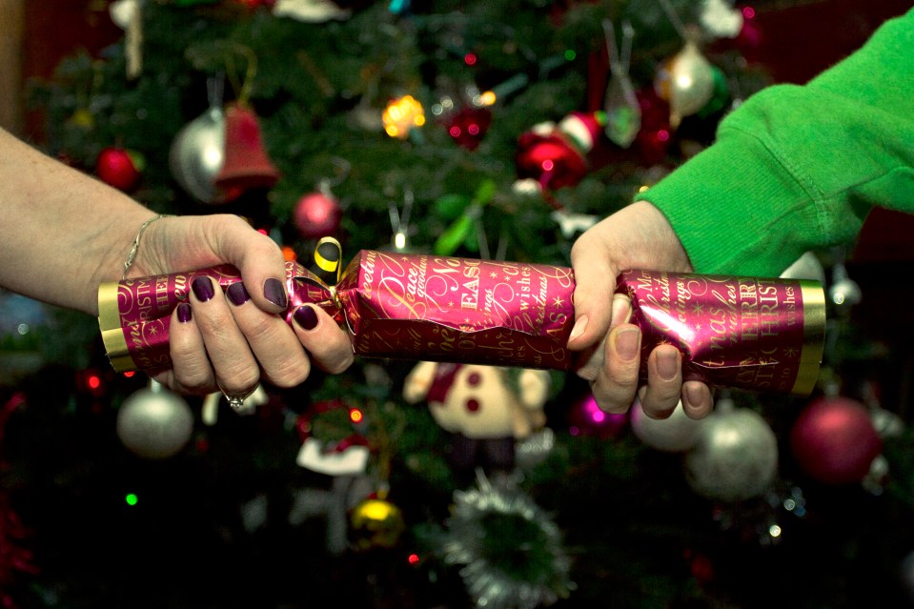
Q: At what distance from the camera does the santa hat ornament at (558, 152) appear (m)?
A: 0.710 m
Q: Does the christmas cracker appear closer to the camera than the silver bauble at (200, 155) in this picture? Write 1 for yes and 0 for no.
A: 1
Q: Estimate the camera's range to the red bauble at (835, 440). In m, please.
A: 0.710 m
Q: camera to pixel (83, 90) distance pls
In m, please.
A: 0.797 m
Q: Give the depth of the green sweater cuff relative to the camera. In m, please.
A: 0.532 m
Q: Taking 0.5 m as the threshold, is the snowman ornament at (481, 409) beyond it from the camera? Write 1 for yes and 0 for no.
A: 1
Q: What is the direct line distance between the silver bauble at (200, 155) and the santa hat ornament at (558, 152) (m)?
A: 0.227 m
